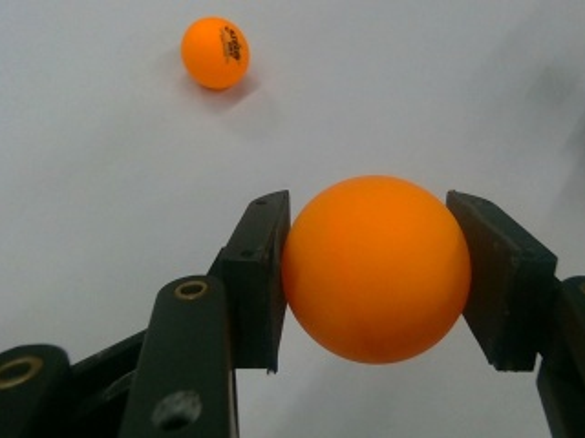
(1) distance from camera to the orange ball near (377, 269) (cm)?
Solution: About 7.5 cm from the camera.
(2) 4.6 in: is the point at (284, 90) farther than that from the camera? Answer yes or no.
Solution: Yes.
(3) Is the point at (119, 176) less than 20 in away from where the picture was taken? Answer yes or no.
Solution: Yes.
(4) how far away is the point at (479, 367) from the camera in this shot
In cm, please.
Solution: Depth: 19.9 cm.
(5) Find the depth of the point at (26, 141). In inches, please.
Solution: Roughly 9.1 in from the viewpoint.
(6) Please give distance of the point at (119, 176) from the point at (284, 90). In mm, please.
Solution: ~114 mm
